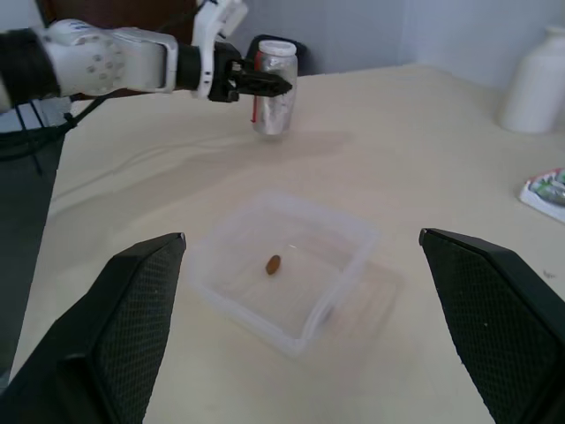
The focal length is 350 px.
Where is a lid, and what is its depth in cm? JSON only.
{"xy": [283, 49], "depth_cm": 40.7}
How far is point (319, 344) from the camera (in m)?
0.23
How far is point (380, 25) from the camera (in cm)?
86.3
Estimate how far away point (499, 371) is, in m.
0.07
